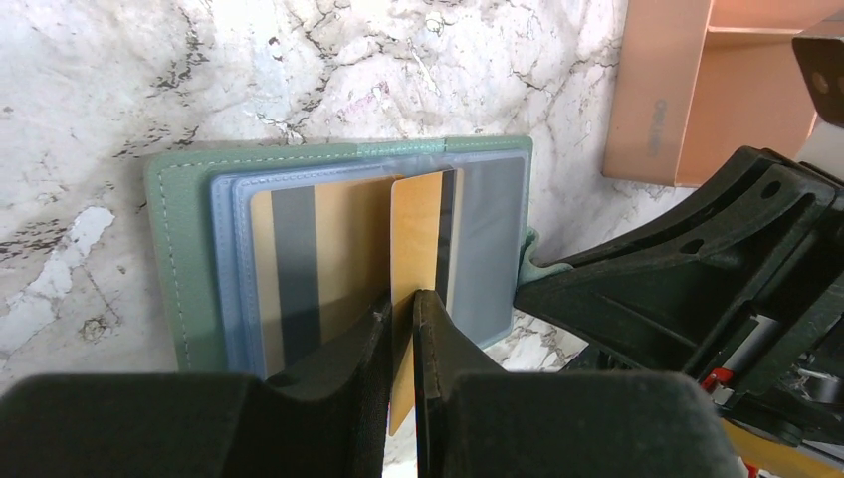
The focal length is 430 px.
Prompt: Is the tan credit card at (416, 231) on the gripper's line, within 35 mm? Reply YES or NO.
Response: YES

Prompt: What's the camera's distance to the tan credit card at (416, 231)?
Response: about 147 mm

